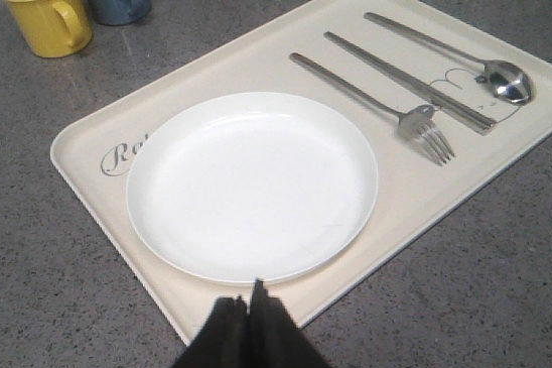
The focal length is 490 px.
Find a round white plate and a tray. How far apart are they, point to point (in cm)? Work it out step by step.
Round white plate: pixel (253, 187), depth ≈ 37.9 cm
Tray: pixel (94, 151), depth ≈ 42.1 cm
Gap across the image ≈ 13.9 cm
Depth gap = 42.1 − 37.9 = 4.2 cm
Distance = √(gap across the image² + depth gap²) = √(13.9² + 4.2²) = 14.5 cm
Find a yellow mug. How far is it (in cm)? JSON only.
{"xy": [55, 27], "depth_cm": 48.7}
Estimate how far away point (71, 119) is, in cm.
45.3
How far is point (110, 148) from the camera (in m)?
0.421
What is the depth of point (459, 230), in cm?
34.3
